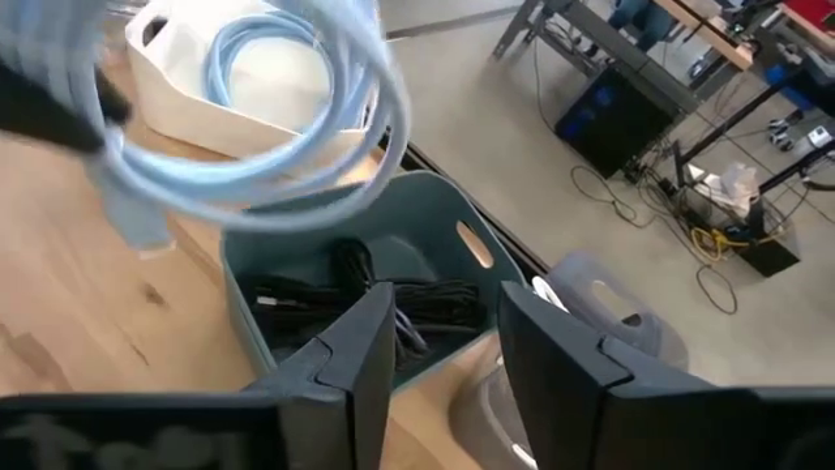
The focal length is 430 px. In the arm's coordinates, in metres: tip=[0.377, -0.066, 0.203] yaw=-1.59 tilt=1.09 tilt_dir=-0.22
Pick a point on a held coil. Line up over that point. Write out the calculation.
Held coil: at (248, 124)
Going straight down, the gripper lands: below the picture
Offset right in the picture ≈ -0.097 m
Offset up in the picture ≈ 0.231 m
Picture right, in the arm's axes = (cos(yaw), sin(yaw)) = (cos(-1.59), sin(-1.59)) = (-0.019, -1.000)
Picture up, in the arm's axes = (-sin(yaw), cos(yaw)) = (1.000, -0.019)
Move = offset right × picture right + offset up × picture up = -0.097 × (-0.019, -1.000) + 0.231 × (1.000, -0.019) = (0.233, 0.093) m
Goal = tip + move = (0.377, -0.066) + (0.233, 0.093) = (0.610, 0.027) m
Length of the move = √(0.233² + 0.093²) = 0.251 m
Lined up before moving (within 0.02 m)? 0.251 ≥ 0.02, so no
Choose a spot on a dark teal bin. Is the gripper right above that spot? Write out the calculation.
Dark teal bin: at (420, 235)
Going straight down, the gripper lands: below the picture
Offset right in the picture ≈ 0.074 m
Offset up in the picture ≈ 0.205 m
Picture right, in the arm's axes = (cos(yaw), sin(yaw)) = (cos(-1.59), sin(-1.59)) = (-0.019, -1.000)
Picture up, in the arm's axes = (-sin(yaw), cos(yaw)) = (1.000, -0.019)
Move = offset right × picture right + offset up × picture up = 0.074 × (-0.019, -1.000) + 0.205 × (1.000, -0.019) = (0.204, -0.078) m
Goal = tip + move = (0.377, -0.066) + (0.204, -0.078) = (0.581, -0.144) m
Length of the move = √(0.204² + (-0.078)²) = 0.218 m
Lined up (within 0.02 m)? 0.218 ≥ 0.02, so no
